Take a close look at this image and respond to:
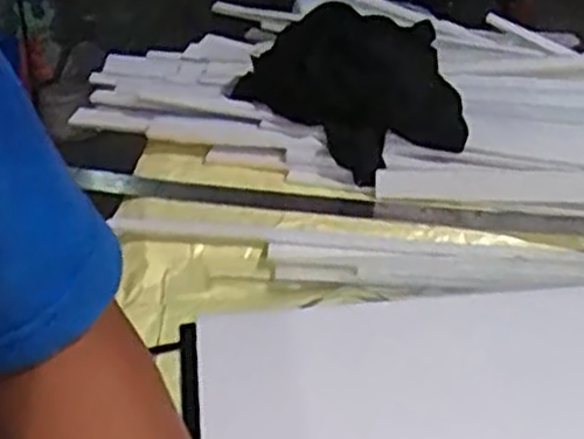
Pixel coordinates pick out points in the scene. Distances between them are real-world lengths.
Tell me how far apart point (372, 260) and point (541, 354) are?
0.156 meters

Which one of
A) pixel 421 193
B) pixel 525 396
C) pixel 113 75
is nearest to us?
pixel 525 396

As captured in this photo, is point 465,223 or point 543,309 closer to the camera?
point 543,309

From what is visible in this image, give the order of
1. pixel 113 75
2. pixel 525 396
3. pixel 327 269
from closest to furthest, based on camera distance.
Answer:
pixel 525 396
pixel 327 269
pixel 113 75

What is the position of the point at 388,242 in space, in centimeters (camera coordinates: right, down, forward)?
(8.0, 1.9, 72.1)

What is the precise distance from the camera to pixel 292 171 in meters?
0.788

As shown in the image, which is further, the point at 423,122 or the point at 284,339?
the point at 423,122

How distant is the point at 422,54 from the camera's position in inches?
31.93

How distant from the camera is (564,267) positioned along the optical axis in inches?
27.30

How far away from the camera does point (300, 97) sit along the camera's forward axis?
807 millimetres

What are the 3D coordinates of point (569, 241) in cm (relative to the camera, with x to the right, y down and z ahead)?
(23.0, 1.8, 71.7)

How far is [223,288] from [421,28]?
0.355 metres

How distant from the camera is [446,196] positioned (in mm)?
749

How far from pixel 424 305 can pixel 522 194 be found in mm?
163

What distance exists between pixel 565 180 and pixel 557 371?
0.207 meters

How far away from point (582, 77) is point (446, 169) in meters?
0.181

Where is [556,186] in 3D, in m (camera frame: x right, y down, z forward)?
(0.225, -0.028, 0.735)

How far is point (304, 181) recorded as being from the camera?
78.0 cm

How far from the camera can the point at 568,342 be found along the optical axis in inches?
23.63

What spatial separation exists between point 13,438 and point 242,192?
0.446m

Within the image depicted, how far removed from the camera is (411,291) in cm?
66.4

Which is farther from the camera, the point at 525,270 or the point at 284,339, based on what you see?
the point at 525,270

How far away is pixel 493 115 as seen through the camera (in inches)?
30.84
